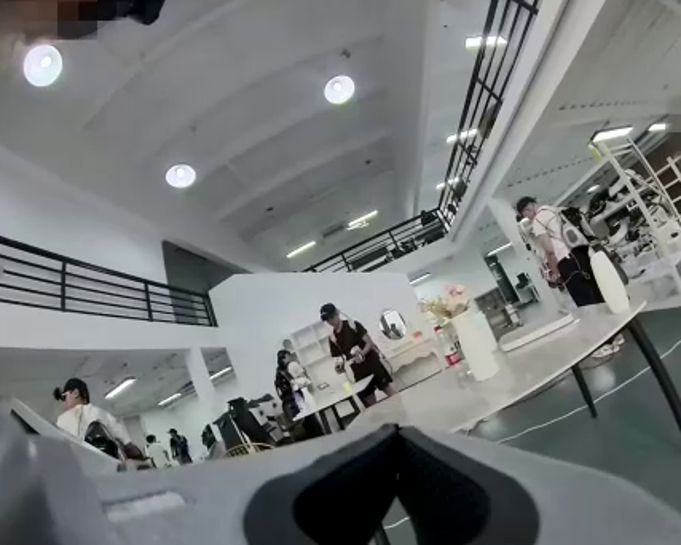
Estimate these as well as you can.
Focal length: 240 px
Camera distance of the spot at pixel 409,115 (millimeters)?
5416 mm.

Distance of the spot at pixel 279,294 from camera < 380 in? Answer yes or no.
Yes.

